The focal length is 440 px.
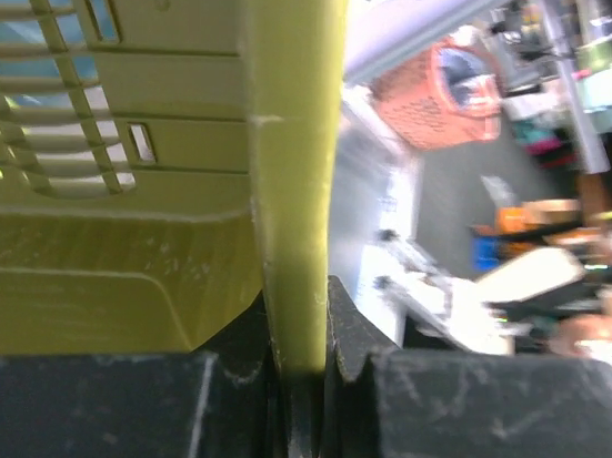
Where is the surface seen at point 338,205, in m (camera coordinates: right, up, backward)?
(0.063, 0.046, -0.861)

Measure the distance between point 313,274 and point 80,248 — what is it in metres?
0.223

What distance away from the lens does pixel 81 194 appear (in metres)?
0.253

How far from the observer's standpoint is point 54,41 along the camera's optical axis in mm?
194

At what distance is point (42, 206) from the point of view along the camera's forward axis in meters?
0.258

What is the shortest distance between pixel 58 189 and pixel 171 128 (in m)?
0.088

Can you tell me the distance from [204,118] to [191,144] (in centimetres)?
1.8

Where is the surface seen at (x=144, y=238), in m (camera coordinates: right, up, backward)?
(-0.094, -0.006, -0.254)

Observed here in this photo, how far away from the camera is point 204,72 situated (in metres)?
0.195

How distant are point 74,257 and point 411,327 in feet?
2.642

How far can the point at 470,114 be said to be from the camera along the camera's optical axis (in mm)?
1014

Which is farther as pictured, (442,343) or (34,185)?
(442,343)

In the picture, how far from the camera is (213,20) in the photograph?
17.7 centimetres

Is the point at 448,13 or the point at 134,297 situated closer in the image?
the point at 134,297

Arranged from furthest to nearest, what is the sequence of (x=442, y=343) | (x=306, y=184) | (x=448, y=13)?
(x=442, y=343) → (x=448, y=13) → (x=306, y=184)

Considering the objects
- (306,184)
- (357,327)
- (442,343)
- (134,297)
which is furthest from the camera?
(442,343)

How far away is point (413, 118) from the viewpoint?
40.34 inches

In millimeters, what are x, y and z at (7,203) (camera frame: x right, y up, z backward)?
(-177, 15, -258)

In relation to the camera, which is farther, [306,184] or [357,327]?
[357,327]

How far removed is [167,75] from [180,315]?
0.388 ft

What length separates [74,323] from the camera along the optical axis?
22.5cm

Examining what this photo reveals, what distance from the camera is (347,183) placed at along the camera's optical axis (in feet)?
2.954

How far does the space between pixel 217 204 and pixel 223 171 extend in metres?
0.025
